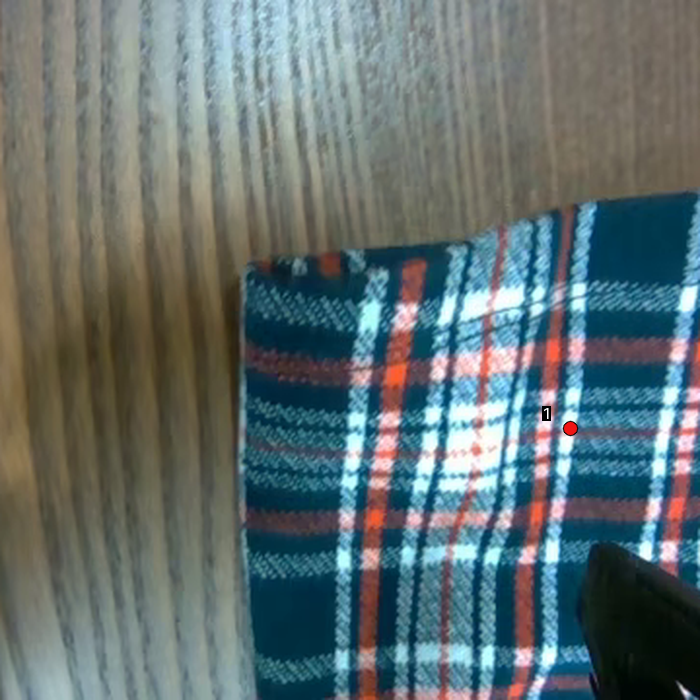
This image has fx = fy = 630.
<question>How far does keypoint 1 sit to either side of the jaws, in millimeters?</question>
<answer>Right by 65 mm</answer>
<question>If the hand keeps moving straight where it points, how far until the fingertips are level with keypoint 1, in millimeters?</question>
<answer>Roughly 47 mm</answer>
